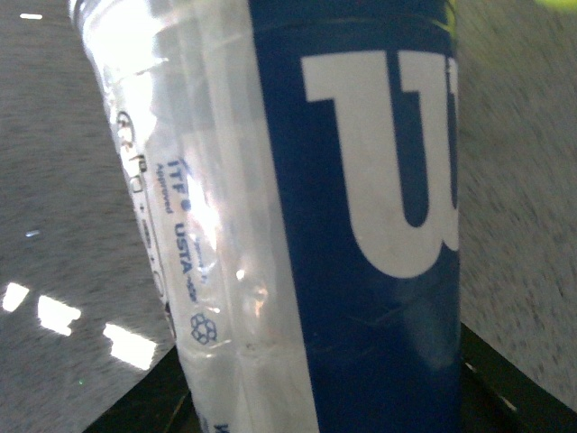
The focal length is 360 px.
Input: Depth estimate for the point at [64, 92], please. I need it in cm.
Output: 23.1 cm.
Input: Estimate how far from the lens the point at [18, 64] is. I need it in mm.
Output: 239 mm.
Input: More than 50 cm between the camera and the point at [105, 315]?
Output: No.
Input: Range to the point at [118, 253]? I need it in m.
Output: 0.217 m.
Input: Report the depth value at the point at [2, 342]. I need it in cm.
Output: 22.7 cm.
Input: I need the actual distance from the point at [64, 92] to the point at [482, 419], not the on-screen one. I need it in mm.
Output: 274 mm.
